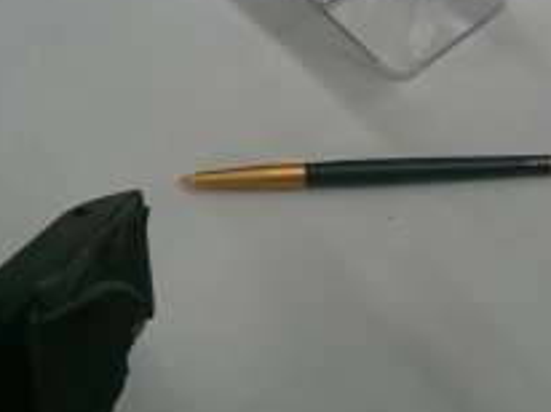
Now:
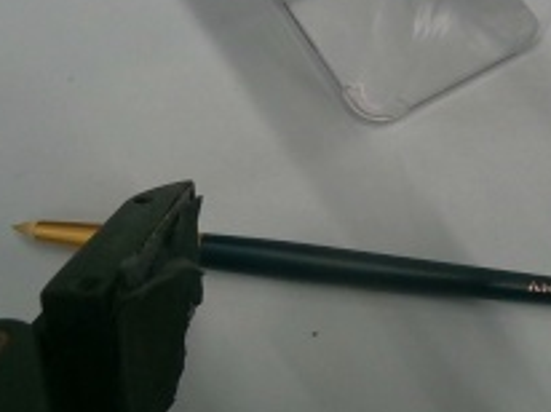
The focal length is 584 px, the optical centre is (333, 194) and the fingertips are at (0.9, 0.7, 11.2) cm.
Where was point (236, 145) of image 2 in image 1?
[308, 106]
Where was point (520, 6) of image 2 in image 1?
out of view
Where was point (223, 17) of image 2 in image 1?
[281, 26]
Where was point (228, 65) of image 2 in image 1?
[294, 57]
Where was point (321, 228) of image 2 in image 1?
[382, 151]
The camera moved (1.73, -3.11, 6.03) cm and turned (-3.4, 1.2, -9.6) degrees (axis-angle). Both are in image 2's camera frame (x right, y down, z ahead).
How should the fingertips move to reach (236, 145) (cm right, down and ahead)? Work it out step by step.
Match in image 1: (308, 106)
Lens distortion: small
Without the rotation = (308, 106) rotated by (3.4, -1.2, 9.6) degrees = (314, 66)
Disparity in y = 66 - 145 = -79 px
Pixels from centre = 66 - 194 = -128 px
Depth = (focal length * move down - pixels from centre * move ahead) / disparity = (584 * (-3.11) - (-128) * 6.03) / (-79) = (-1816.24 - (-771.84)) / (-79) = -1044.4 / (-79) = 13.2 cm
Right of the camera = (x - centre x) * depth / focal length = (236 - 333) * 13.2 / 584 = -2.2 cm
Down from the camera = (y - centre y) * depth / focal length = (145 - 194) * 13.2 / 584 = -1.1 cm
Offset = (right, down, depth) - fingertips = (-2.2, -1.1, 13.2) - (0.9, 0.7, 11.2) = (-3.1, -1.8, 2.0) cm
Between the fingers? no
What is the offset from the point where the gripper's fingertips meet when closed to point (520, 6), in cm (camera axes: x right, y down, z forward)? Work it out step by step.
Match in image 1: out of view, so can't triangulate
Depth by eye ≈ 15.3 cm
Right of the camera = (x - centre x) * depth / focal length = (520 - 333) * 15.3 / 584 = 4.9 cm
Down from the camera = (y - centre y) * depth / focal length = (6 - 194) * 15.3 / 584 = -4.9 cm
Offset = (right, down, depth) - fingertips = (4.9, -4.9, 15.3) - (0.9, 0.7, 11.2) = (4.0, -5.6, 4.1) cm
Between the fingers? no
